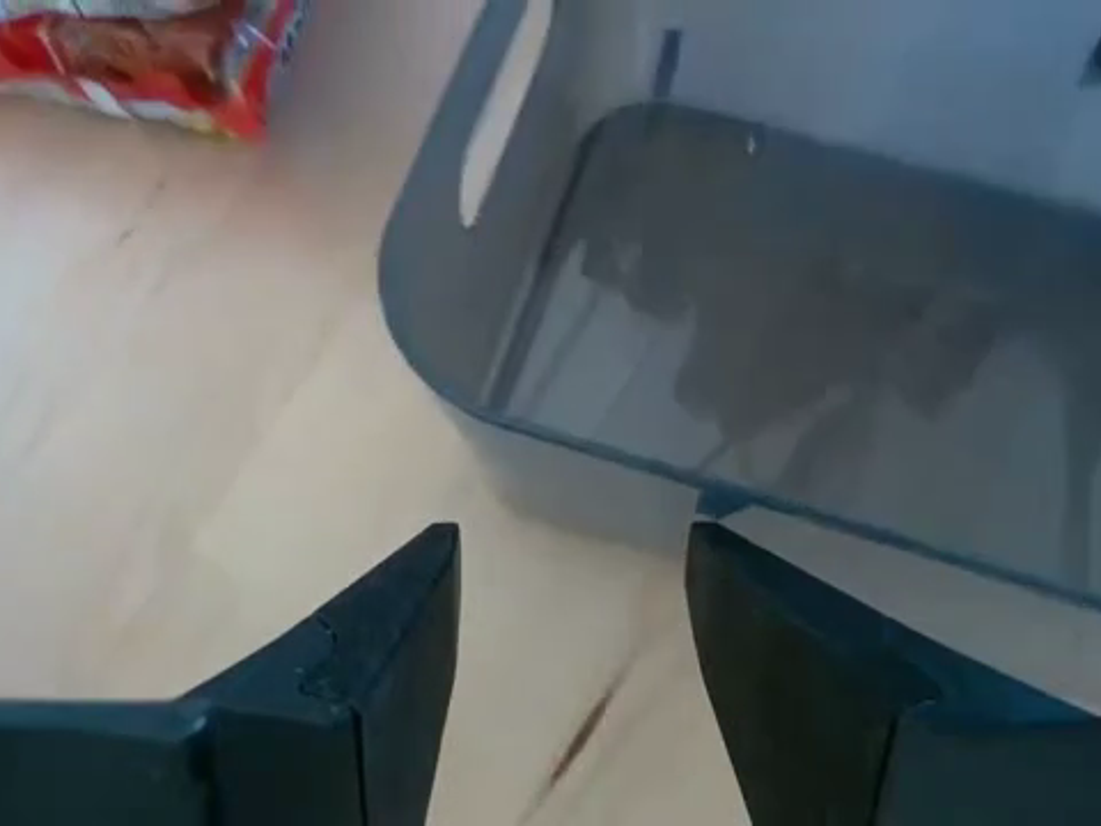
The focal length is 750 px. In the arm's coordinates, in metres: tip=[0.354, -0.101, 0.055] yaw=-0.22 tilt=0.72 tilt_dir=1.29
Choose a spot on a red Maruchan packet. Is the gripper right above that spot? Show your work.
Red Maruchan packet: pixel (177, 60)
Spot straight below the gripper: (536, 602)
Offset right in the image ~ -0.087 m
Offset up in the image ~ 0.123 m
Image right, in the arm's axes = (cos(yaw), sin(yaw)) = (cos(-0.22), sin(-0.22)) = (0.976, -0.218)
Image up, in the arm's axes = (-sin(yaw), cos(yaw)) = (0.218, 0.976)
Move = offset right * image right + offset up * image up = -0.087 * (0.976, -0.218) + 0.123 * (0.218, 0.976) = (-0.058, 0.139) m
New position = tip + move = (0.354, -0.101) + (-0.058, 0.139) = (0.296, 0.038) m
Length of the move = sqrt((-0.058)**2 + 0.139**2) = 0.151 m
Lined up (within 0.02 m)? 0.151 >= 0.02, so no
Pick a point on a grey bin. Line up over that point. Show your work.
Grey bin: pixel (824, 294)
Spot straight below the gripper: (536, 602)
Offset right in the image ~ 0.073 m
Offset up in the image ~ 0.075 m
Image right, in the arm's axes = (cos(yaw), sin(yaw)) = (cos(-0.22), sin(-0.22)) = (0.976, -0.218)
Image up, in the arm's axes = (-sin(yaw), cos(yaw)) = (0.218, 0.976)
Move = offset right * image right + offset up * image up = 0.073 * (0.976, -0.218) + 0.075 * (0.218, 0.976) = (0.088, 0.057) m
New position = tip + move = (0.354, -0.101) + (0.088, 0.057) = (0.442, -0.044) m
Length of the move = sqrt(0.088**2 + 0.057**2) = 0.105 m
Lined up already (within 0.02 m)? 0.105 >= 0.02, so no
